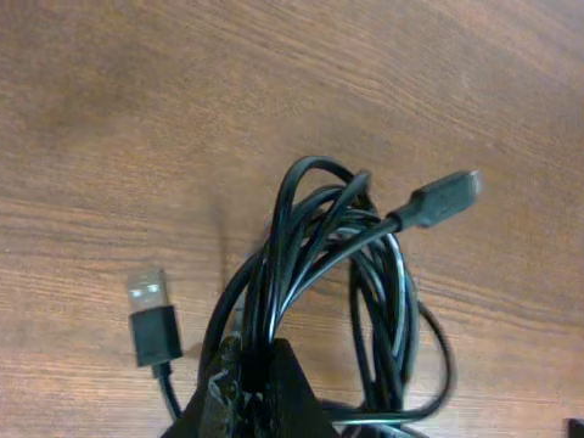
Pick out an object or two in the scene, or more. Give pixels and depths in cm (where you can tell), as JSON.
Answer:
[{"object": "smaller plug", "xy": [443, 197]}, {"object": "USB plug", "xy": [152, 319], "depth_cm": 24.5}]

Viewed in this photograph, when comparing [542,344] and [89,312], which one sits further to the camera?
[542,344]

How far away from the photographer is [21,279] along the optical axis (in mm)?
212

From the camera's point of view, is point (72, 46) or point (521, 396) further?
point (521, 396)

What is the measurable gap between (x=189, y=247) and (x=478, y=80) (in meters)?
0.322

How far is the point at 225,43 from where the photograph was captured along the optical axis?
0.273m

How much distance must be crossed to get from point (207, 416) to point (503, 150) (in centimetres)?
42.6

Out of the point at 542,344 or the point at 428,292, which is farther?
the point at 542,344

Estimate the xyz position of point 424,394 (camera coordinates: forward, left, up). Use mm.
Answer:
(352, -115, -154)

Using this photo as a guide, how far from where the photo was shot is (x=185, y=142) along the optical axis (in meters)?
0.258

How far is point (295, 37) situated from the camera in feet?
0.981

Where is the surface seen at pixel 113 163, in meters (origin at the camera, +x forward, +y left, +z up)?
(0.236, 0.110, 0.034)

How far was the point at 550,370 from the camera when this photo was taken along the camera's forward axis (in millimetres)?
436

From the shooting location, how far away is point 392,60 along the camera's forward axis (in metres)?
0.343

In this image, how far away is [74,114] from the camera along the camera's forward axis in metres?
0.227

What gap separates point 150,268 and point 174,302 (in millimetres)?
28

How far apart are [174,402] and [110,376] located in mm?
45

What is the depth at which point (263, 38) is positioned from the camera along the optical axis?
286 millimetres
